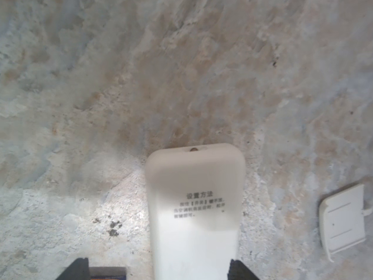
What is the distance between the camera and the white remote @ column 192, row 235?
0.116 m

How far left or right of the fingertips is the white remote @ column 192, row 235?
Right by 0.020 m

